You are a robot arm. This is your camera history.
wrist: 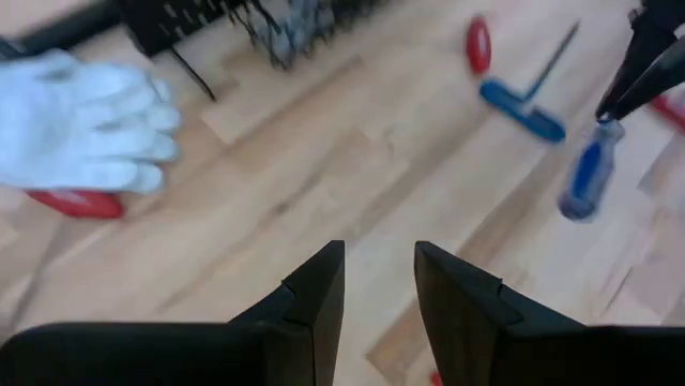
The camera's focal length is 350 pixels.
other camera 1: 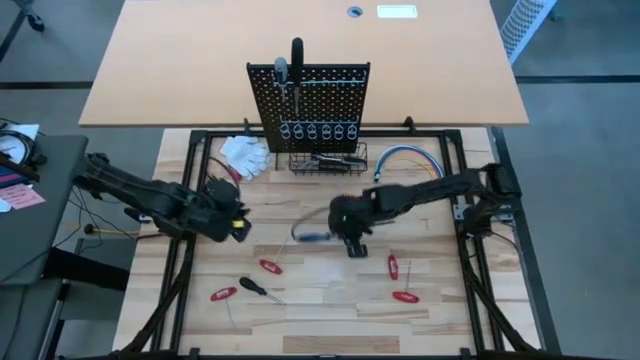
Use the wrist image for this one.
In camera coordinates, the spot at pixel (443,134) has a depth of 40 cm.
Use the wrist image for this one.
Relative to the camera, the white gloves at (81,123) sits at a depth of 33 cm.
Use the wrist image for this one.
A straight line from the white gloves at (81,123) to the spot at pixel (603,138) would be 47 cm long.
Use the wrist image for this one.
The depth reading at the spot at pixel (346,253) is 35 cm.
